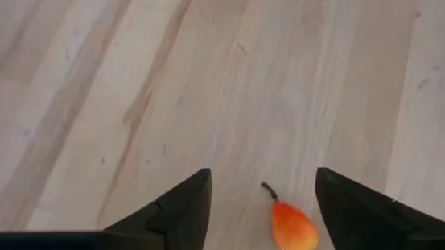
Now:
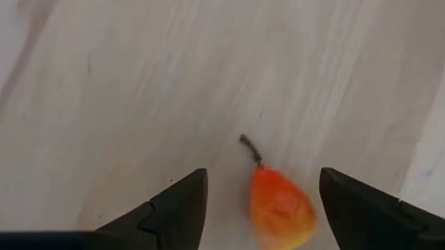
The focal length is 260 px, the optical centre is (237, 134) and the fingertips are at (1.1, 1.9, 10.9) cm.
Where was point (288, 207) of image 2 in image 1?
[296, 225]
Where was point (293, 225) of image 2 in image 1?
[301, 237]
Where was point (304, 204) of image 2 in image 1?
[308, 223]
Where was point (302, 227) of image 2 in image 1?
[308, 239]
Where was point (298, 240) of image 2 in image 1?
[306, 247]
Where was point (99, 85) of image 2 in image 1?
[171, 161]
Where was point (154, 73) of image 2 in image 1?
[203, 150]
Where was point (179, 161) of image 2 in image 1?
[223, 205]
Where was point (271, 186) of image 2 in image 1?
[285, 213]
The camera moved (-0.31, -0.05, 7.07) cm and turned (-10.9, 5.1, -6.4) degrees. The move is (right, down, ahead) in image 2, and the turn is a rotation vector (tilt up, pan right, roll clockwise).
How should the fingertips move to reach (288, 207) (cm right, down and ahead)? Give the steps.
Match in image 1: (296, 225)
Lens distortion: small
Without the rotation = (296, 225) rotated by (10.9, -5.1, 6.4) degrees = (263, 176)
Parallax in y = 176 − 207 = -31 px
Pixels from centre = 176 − 134 = 42 px
Depth = (focal length × move down − pixels from centre × move ahead) / parallax = (260 × (-0.05) − 42 × 7.07) / (-31) = (-13 − 296.94) / (-31) = -309.94 / (-31) = 10.0 cm
Right of the camera = (x − centre x) × depth / focal length = (288 − 237) × 10.0 / 260 = 2.0 cm
Down from the camera = (y − centre y) × depth / focal length = (207 − 134) × 10.0 / 260 = 2.8 cm
Offset = (right, down, depth) − fingertips = (2.0, 2.8, 10.0) − (1.1, 1.9, 10.9) = (0.9, 0.9, -0.9) cm
If I closed now, would that point be between the fingertips? yes
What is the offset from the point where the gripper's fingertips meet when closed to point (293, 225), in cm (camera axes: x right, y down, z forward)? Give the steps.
Match in image 1: (301, 237)
Lens distortion: small
Without the rotation = (301, 237) rotated by (10.9, -5.1, 6.4) degrees = (266, 187)
Parallax in y = 187 − 225 = -38 px
Pixels from centre = 187 − 134 = 53 px
Depth = (focal length × move down − pixels from centre × move ahead) / parallax = (260 × (-0.05) − 53 × 7.07) / (-38) = (-13 − 374.71) / (-38) = -387.71 / (-38) = 10.2 cm
Right of the camera = (x − centre x) × depth / focal length = (293 − 237) × 10.2 / 260 = 2.2 cm
Down from the camera = (y − centre y) × depth / focal length = (225 − 134) × 10.2 / 260 = 3.6 cm
Offset = (right, down, depth) − fingertips = (2.2, 3.6, 10.2) − (1.1, 1.9, 10.9) = (1.1, 1.7, -0.7) cm
If I closed now, would that point be between the fingertips? maybe
